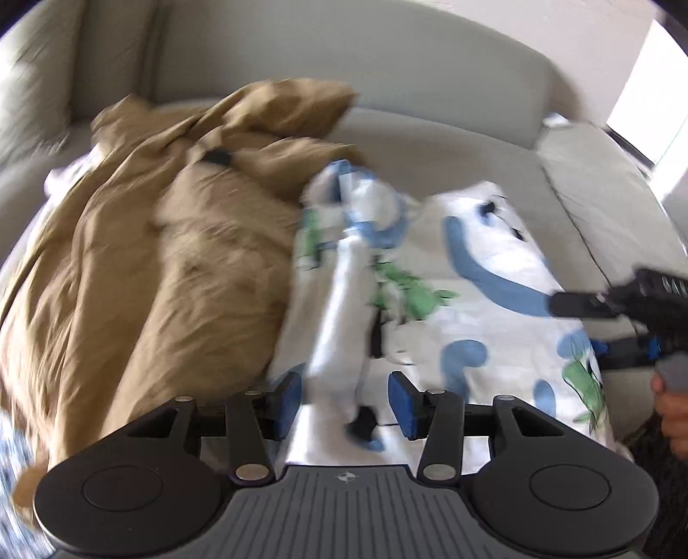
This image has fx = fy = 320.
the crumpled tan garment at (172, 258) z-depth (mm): 157
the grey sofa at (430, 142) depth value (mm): 439
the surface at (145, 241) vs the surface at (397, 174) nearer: surface at (145, 241)
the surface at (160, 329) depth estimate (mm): 133
